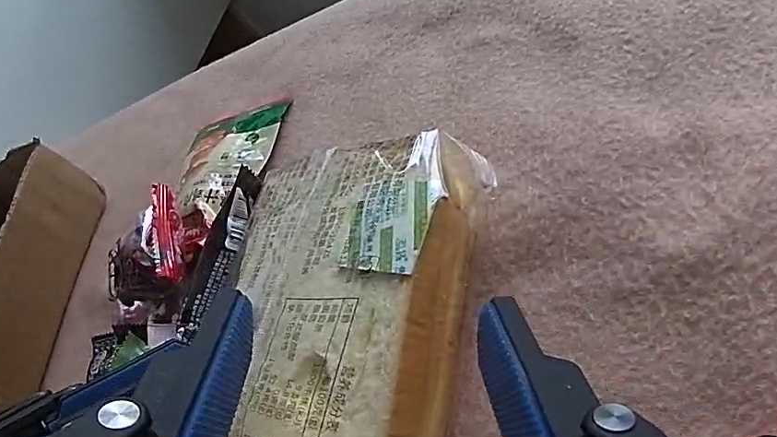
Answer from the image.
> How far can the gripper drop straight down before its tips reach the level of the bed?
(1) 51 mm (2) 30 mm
(1)
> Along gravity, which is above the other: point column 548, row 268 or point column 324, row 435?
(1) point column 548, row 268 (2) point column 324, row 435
(2)
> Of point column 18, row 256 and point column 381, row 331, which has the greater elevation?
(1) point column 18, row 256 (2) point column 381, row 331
(1)
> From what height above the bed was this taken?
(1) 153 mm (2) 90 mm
(1)
